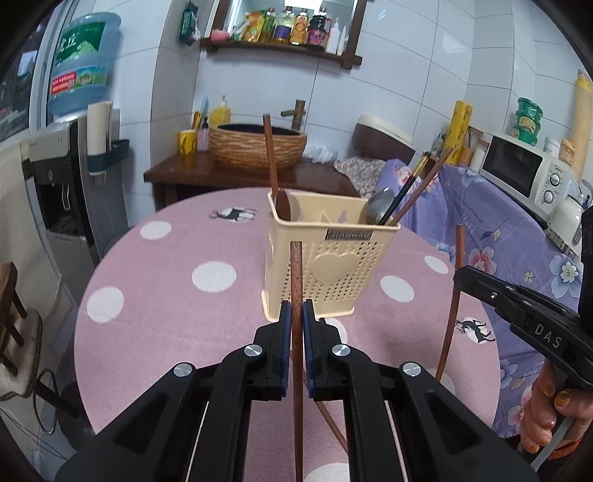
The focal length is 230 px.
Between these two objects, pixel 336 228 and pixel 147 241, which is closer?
pixel 336 228

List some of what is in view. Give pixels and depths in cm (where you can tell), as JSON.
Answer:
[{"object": "brown chopstick", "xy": [295, 270], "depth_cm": 12.0}, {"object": "water dispenser", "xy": [66, 178]}, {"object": "woven basin", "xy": [256, 148], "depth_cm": 67.7}, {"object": "round table", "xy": [155, 315], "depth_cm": 25.3}, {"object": "cream perforated utensil holder", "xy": [326, 267], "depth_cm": 24.4}]

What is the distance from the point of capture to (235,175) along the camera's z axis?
712 mm

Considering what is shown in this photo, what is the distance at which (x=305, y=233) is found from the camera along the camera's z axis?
21.0 cm

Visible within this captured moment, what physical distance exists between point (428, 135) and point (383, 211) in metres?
1.18

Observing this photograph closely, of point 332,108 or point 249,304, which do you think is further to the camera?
point 332,108

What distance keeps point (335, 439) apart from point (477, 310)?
0.41 m

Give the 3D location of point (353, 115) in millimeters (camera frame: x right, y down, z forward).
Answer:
(284, -676, 993)

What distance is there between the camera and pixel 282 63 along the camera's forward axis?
0.82 metres

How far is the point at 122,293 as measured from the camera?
26.4 centimetres

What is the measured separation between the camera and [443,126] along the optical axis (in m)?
0.99

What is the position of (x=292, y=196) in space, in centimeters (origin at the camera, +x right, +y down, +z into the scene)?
(-0.5, -6.0, 25.7)

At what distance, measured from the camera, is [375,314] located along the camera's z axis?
0.33 meters

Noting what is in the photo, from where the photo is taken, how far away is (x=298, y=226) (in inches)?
7.94

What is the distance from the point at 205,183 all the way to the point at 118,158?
0.35 m

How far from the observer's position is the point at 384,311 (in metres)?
0.34

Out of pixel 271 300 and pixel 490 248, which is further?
pixel 490 248

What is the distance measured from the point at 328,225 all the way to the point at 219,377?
0.560 ft
